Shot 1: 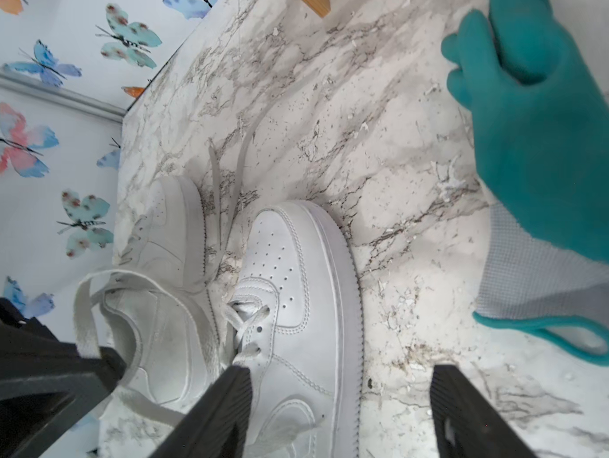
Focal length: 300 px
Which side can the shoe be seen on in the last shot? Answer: left
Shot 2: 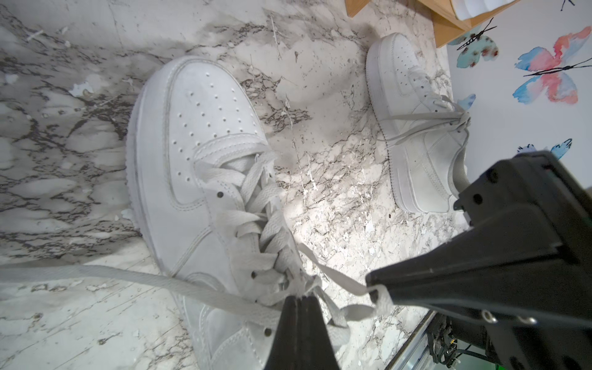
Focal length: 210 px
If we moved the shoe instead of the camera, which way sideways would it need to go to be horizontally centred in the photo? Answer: left
